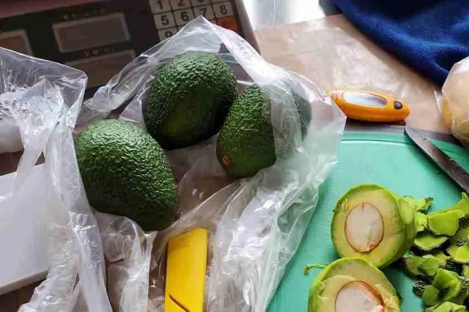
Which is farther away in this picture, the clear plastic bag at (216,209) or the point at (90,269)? clear plastic bag at (216,209)
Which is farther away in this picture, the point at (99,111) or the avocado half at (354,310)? point at (99,111)
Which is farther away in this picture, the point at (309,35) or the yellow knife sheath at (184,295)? point at (309,35)
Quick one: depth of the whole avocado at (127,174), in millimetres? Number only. 613
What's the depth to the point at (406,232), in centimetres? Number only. 64.0
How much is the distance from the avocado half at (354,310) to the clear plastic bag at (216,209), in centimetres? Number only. 16.1
